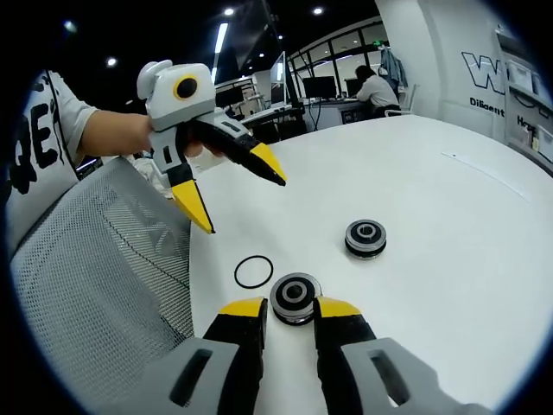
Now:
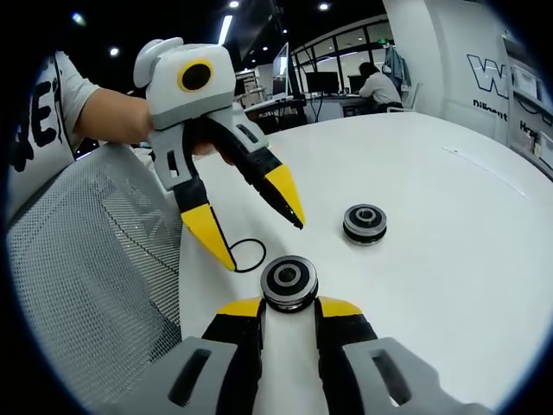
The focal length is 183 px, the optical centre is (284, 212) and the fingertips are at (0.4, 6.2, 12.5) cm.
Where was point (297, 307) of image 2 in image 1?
[303, 320]
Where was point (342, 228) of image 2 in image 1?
[344, 244]
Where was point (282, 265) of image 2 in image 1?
[290, 283]
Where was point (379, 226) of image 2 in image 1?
[379, 241]
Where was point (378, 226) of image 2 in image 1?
[378, 241]
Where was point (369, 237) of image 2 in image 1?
[370, 252]
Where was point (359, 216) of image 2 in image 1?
[360, 232]
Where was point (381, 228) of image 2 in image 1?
[381, 243]
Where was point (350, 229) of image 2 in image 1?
[351, 245]
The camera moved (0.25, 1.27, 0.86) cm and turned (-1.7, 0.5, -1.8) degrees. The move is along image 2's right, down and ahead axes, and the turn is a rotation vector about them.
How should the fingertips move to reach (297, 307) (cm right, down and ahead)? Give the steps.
Match in image 1: (303, 320)
Lens distortion: too large to triangulate
Depth ≈ 11.7 cm
Right of the camera ≈ 0.9 cm
Down from the camera ≈ 6.7 cm
Offset = (right, down, depth) - fingertips = (0.9, 6.7, 11.7) - (0.4, 6.2, 12.5) = (0.5, 0.5, -0.8) cm
Would closing now pinch that exact spot? yes
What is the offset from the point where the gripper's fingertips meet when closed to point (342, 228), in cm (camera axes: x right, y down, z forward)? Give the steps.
Match in image 1: (344, 244)
Lens distortion: small
With the camera's turn undone = (344, 244) rotated by (1.7, -0.5, 1.8) degrees = (341, 240)
Shift in y = 240 - 228 = 12 px
Pixels from centre = 240 - 212 = 28 px
Depth = (focal length * move down - pixels from centre * move ahead) / shift = (183 * 1.27 - 28 * 0.86) / 12 = (232.41 - 24.08) / 12 = 208.33 / 12 = 17.4 cm
Right of the camera ≈ 5.7 cm
Down from the camera ≈ 1.6 cm
Offset = (right, down, depth) - fingertips = (5.7, 1.6, 17.4) - (0.4, 6.2, 12.5) = (5.3, -4.6, 4.9) cm
Would closing now pinch that exact spot? no
